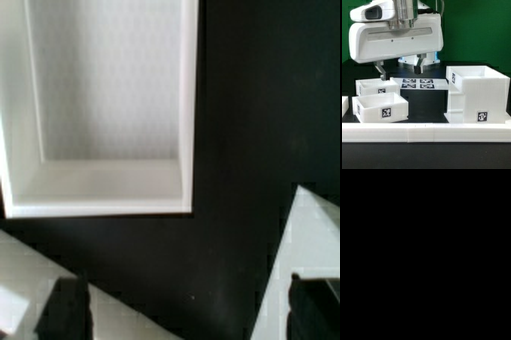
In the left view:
<question>Camera distance of the open white tray at (107, 190) in cm? Digits only.</question>
<answer>14.6</answer>
<question>Tell me the distance from the viewpoint to point (317, 26). Give it in cm. Digits only.</question>
<answer>16.7</answer>
<question>What's the distance to point (79, 100) from the camera position in cm? Digits only.</question>
<answer>16.6</answer>
<question>how much further is point (173, 296) than point (107, 187) from the cam
Give it in cm. Digits only.</question>
<answer>5.6</answer>
<question>What is the distance between the camera and point (198, 105) in cm? Digits only.</question>
<answer>17.3</answer>
